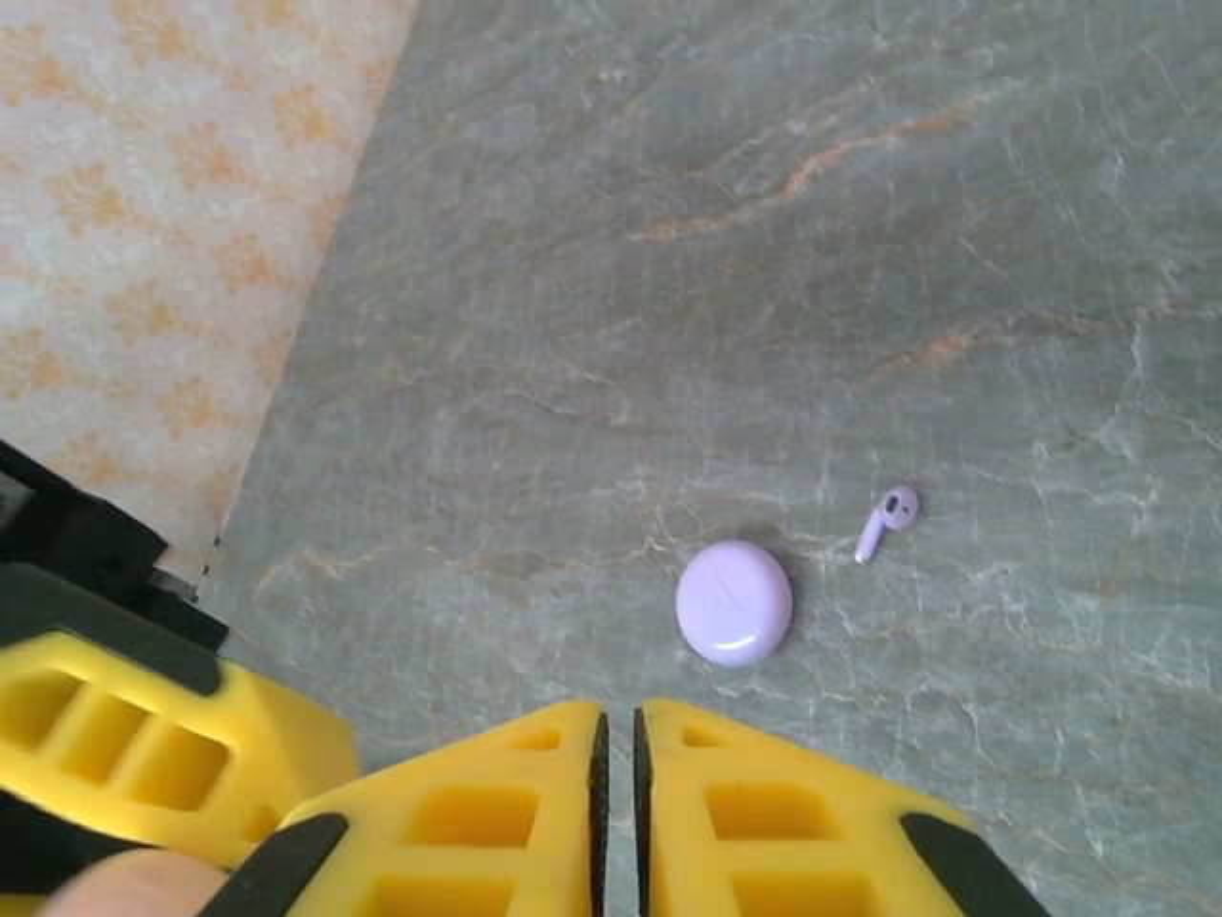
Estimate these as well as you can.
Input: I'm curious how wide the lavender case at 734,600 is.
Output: 0.047 m
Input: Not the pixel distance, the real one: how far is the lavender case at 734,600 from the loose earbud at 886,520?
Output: 0.065 m
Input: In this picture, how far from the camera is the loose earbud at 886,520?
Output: 0.269 m
